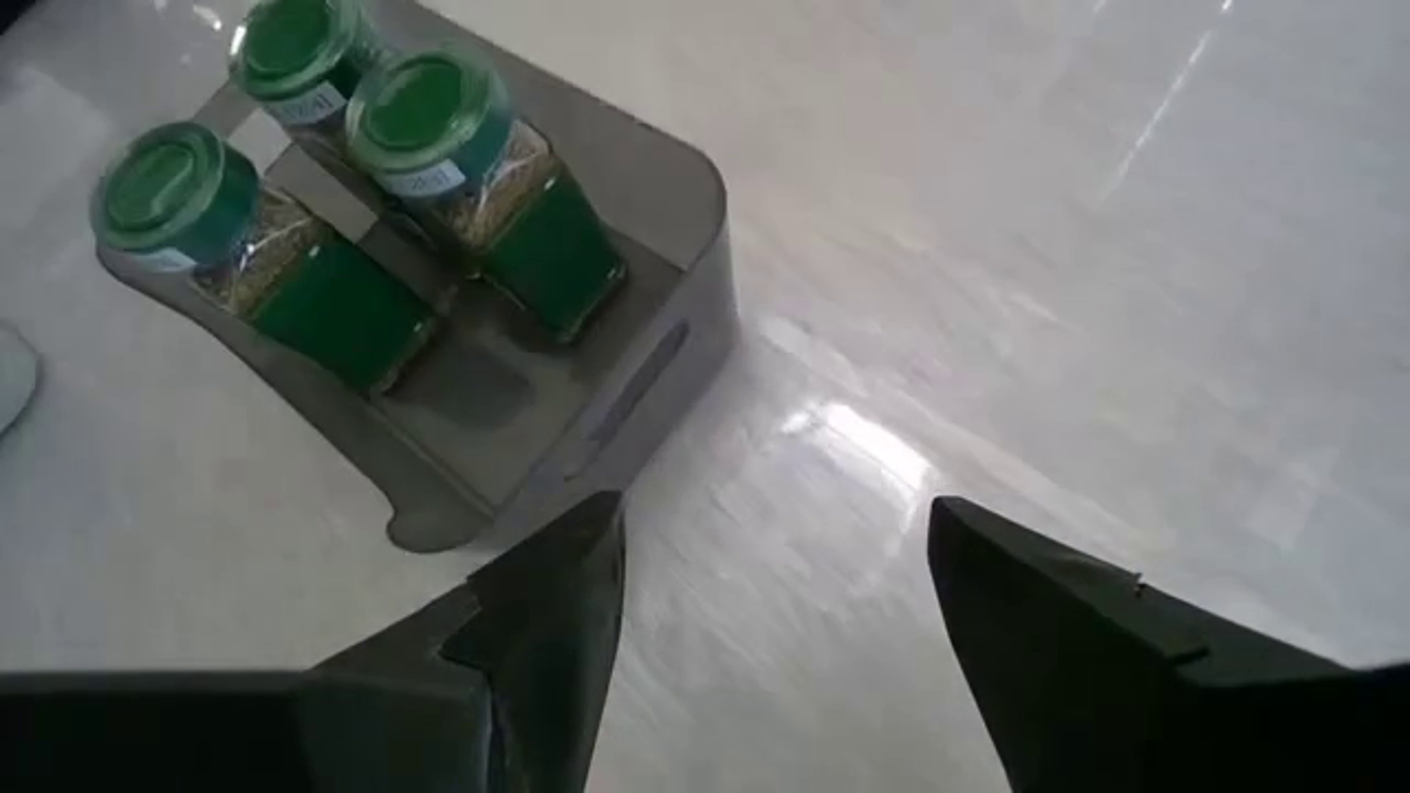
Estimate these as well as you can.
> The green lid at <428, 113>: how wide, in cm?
4.8cm, roughly.
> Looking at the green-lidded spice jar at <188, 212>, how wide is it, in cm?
I'd estimate 4.0cm.
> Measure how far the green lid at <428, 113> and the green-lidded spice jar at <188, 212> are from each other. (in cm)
Somewhere around 7.5cm.
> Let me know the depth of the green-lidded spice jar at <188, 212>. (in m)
Roughly 0.202m from the viewpoint.
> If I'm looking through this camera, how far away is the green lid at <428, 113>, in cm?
Around 20.3cm.
